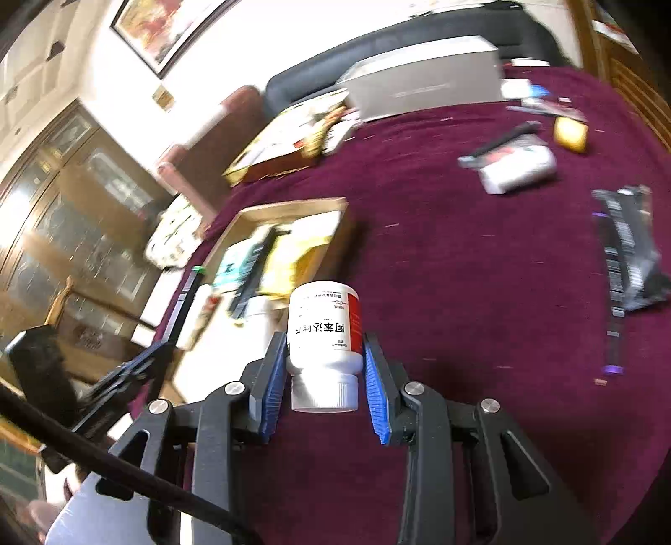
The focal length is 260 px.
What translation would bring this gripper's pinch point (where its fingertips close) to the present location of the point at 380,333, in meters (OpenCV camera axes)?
(0.047, 0.010, 0.078)

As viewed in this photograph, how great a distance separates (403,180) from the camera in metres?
0.29

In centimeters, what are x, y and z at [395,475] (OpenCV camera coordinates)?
(5.1, 13.8, 13.6)

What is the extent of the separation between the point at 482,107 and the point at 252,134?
155.1cm

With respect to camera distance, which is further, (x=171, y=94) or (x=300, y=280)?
(x=171, y=94)

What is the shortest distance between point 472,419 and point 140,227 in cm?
344.3

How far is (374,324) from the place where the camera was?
21.4 centimetres

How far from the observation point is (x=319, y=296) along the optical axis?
0.364ft

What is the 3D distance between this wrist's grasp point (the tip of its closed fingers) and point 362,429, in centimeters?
9.2

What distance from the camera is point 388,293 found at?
22.3cm

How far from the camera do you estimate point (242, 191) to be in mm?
508

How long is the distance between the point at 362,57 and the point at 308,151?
3.703 feet

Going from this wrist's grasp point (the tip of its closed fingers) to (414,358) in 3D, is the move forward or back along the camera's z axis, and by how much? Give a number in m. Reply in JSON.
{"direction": "forward", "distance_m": 0.051}

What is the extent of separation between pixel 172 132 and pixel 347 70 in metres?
1.97

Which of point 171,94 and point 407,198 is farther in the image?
point 171,94

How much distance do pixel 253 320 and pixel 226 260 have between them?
0.475 ft

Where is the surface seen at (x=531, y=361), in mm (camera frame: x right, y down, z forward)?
(146, 59, 129)

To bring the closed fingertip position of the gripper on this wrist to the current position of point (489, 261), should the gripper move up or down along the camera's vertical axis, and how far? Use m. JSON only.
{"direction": "up", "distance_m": 0.049}

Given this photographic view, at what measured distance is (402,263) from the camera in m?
0.23

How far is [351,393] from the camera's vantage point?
0.10 metres

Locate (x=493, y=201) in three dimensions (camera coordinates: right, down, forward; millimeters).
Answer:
(171, -75, 210)

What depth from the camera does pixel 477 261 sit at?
7.57 inches

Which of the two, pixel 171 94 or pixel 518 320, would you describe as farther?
pixel 171 94

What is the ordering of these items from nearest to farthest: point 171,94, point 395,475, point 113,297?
1. point 395,475
2. point 171,94
3. point 113,297

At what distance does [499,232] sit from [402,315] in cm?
11.9

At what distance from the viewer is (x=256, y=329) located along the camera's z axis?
235mm

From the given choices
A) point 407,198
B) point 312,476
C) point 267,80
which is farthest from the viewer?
point 267,80
